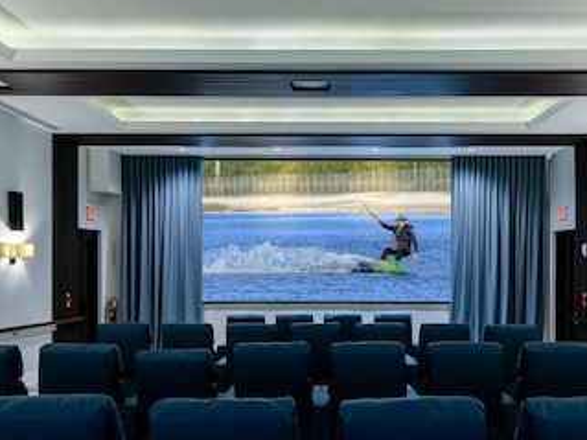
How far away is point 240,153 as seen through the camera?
33.3 feet

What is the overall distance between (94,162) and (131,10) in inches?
184

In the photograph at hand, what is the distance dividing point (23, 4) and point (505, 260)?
7.54 m

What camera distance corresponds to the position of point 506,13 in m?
5.25

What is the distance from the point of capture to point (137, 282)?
10.7 metres

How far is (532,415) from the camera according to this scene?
221 centimetres

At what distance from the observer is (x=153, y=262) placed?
35.0ft

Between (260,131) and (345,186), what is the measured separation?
107 inches

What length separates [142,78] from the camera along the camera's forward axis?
235 inches

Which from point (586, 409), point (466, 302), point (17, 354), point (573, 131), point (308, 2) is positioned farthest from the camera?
point (466, 302)

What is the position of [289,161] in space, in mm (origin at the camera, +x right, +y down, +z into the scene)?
(-48, -869, 10740)

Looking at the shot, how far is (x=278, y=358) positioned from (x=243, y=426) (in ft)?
6.15

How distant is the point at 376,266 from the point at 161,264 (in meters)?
3.14

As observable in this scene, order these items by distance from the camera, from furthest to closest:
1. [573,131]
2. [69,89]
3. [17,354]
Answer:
[573,131]
[69,89]
[17,354]

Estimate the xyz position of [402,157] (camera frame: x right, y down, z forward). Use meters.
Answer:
(1.59, -0.92, 10.60)

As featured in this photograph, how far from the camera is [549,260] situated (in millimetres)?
10442

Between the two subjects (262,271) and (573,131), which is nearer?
(573,131)

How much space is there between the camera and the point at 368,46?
5.83m

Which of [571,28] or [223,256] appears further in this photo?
[223,256]

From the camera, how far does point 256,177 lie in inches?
430

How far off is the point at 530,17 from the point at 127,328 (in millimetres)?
3906

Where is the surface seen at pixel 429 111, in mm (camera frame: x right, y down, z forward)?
(1599, -1273, 8476)
